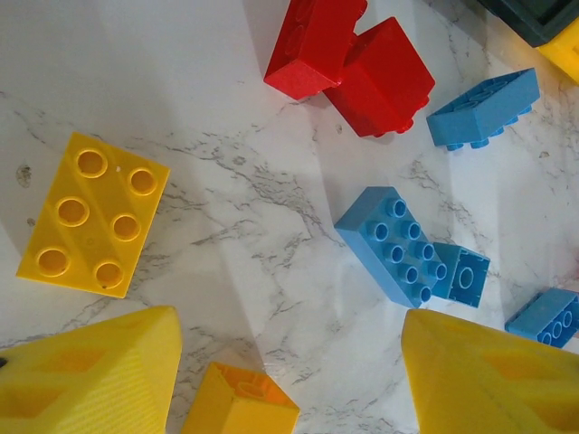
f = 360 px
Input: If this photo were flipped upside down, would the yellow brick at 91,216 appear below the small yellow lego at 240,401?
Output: Yes.
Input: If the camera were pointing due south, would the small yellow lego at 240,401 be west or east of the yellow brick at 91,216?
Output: West.
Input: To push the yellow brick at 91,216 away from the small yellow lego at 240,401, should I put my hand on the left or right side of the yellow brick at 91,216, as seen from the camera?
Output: Right.
